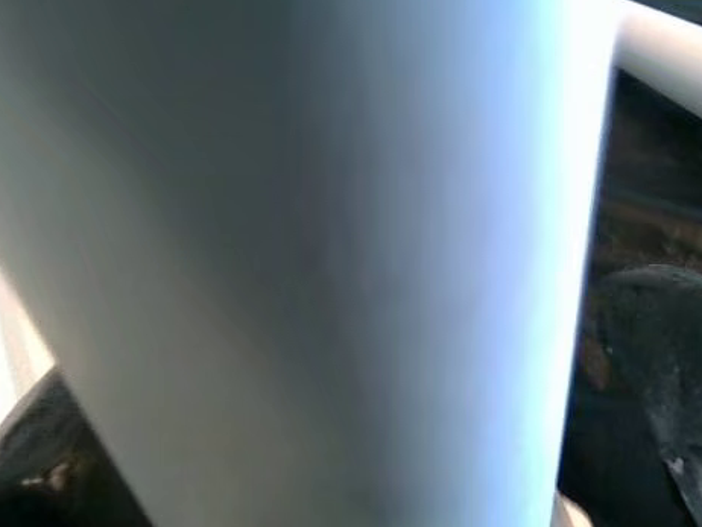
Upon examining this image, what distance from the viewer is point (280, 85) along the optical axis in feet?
0.126

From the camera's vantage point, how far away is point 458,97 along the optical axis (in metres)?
0.041

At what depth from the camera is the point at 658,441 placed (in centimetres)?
6.8

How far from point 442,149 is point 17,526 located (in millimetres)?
50

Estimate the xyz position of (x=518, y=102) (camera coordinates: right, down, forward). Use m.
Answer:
(0.012, -0.012, 0.044)

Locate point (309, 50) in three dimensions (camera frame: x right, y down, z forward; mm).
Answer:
(-3, -13, 37)

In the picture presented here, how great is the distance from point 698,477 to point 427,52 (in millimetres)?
55

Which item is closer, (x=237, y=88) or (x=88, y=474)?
(x=237, y=88)

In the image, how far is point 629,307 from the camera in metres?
0.074

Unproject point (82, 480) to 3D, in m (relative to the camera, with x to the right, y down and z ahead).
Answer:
(-0.025, 0.021, 0.059)

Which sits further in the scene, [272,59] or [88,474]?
[88,474]

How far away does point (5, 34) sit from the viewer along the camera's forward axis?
44 mm

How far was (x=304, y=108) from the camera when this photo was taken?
3.9cm

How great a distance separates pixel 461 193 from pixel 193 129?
1.9 cm

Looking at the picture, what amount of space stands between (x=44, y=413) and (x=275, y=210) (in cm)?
3.7

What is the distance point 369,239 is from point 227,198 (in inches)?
0.40

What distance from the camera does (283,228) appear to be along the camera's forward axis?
4.2 cm

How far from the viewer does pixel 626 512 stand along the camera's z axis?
2.73 inches

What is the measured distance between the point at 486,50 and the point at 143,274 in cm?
3.0

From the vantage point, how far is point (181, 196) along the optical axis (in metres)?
0.043
